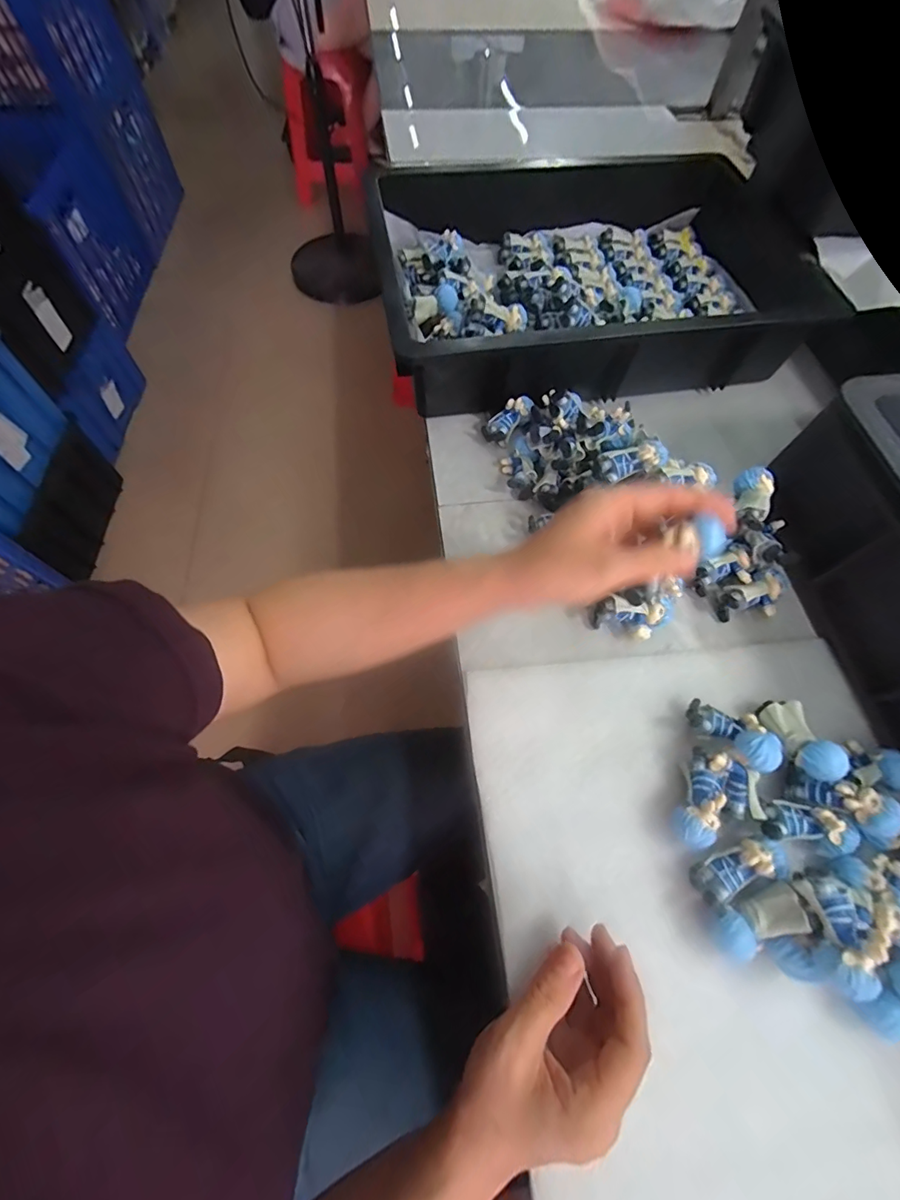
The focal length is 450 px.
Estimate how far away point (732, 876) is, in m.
0.282
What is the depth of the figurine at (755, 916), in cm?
27.9
